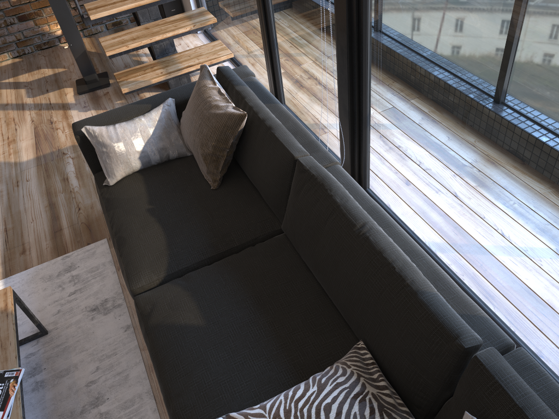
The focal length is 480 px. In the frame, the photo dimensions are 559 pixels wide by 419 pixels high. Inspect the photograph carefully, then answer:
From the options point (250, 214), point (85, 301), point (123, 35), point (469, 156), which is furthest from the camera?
point (123, 35)

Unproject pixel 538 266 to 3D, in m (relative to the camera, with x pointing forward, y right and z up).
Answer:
(1.64, 0.88, -0.17)

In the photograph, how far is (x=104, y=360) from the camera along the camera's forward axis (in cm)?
213

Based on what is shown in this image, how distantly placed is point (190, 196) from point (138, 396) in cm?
90

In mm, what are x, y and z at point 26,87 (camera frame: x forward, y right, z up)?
(4137, -2162, 1106)

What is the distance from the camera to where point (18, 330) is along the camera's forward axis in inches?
90.4

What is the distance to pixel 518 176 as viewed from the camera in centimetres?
156

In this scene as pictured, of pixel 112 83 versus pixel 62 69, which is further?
pixel 62 69

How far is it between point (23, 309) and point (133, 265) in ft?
1.81

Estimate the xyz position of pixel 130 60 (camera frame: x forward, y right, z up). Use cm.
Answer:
(426, -131, 138)

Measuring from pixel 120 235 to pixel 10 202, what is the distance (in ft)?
4.29

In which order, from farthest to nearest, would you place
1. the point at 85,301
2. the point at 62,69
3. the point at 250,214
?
the point at 62,69
the point at 85,301
the point at 250,214

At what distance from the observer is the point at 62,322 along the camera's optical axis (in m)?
2.30

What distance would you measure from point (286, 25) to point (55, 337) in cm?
205

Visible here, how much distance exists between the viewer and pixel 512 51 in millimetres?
1390

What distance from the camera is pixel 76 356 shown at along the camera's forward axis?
2.16 m

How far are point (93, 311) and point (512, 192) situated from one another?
1896 millimetres

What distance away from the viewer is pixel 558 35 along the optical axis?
4.06 ft

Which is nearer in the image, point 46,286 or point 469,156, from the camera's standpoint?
point 469,156

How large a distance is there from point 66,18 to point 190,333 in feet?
9.70

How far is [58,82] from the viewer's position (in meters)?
4.13

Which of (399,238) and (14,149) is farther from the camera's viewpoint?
(14,149)

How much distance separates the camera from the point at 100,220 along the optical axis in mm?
2797
